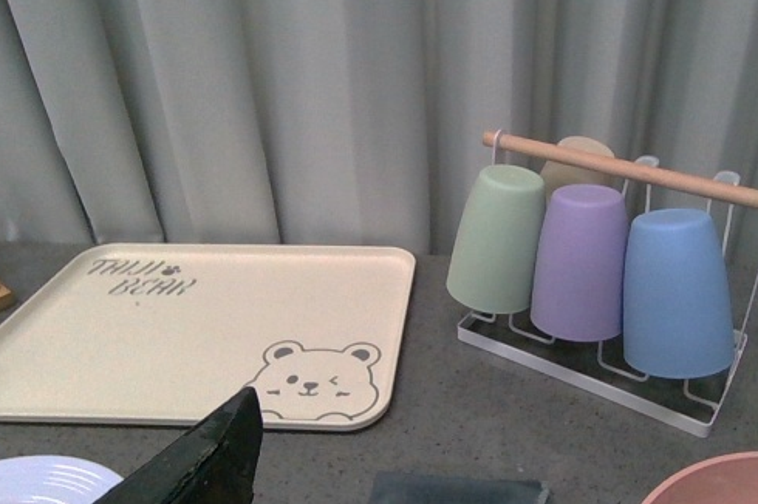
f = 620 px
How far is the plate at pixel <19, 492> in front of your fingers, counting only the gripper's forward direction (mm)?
187 millimetres
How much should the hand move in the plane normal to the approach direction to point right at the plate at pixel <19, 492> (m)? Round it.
left 0.28 metres / down 0.25 metres
